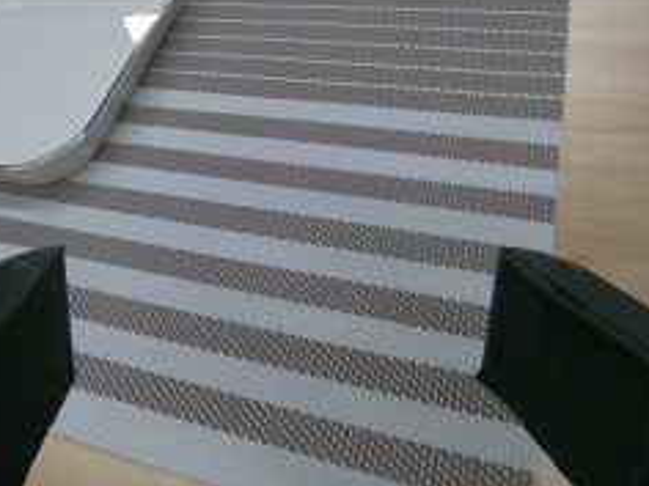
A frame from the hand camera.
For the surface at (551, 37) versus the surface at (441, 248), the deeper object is the surface at (551, 37).
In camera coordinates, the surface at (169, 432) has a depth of 17 centimetres.
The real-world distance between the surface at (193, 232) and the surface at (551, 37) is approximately 16 centimetres.
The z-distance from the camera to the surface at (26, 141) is 24 centimetres.
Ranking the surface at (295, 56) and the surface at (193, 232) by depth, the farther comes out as the surface at (295, 56).
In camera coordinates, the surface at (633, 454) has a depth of 7 centimetres.
